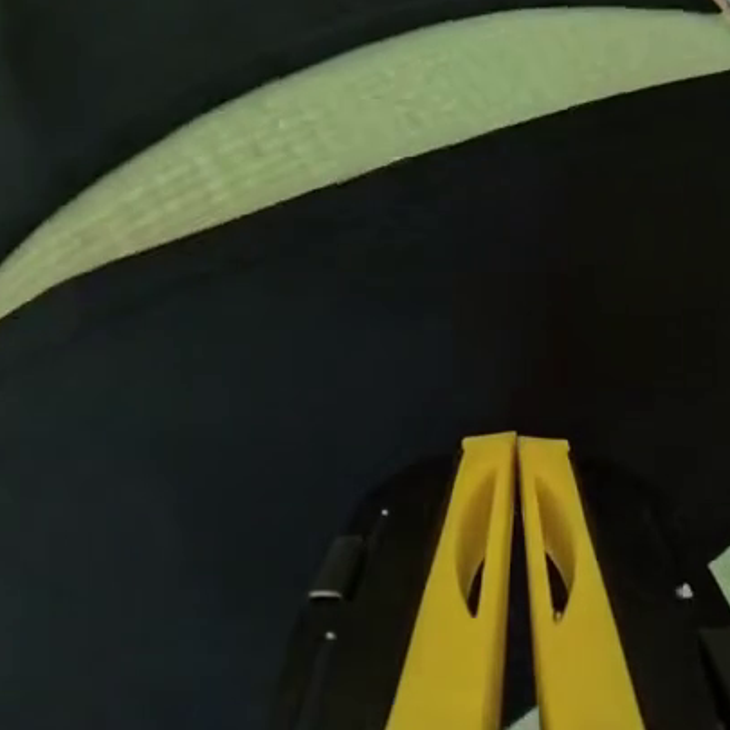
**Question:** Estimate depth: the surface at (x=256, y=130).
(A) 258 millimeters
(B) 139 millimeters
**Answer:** (A) 258 millimeters

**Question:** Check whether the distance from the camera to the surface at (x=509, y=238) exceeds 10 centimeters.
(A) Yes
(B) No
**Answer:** (A) Yes

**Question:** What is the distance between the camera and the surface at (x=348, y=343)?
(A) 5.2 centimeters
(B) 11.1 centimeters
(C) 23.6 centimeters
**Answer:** (C) 23.6 centimeters

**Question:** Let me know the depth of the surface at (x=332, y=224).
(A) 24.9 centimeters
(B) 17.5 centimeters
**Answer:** (A) 24.9 centimeters

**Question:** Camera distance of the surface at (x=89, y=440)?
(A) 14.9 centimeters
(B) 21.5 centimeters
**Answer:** (B) 21.5 centimeters

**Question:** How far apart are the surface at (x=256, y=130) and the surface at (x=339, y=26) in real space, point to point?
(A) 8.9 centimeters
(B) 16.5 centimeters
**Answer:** (A) 8.9 centimeters

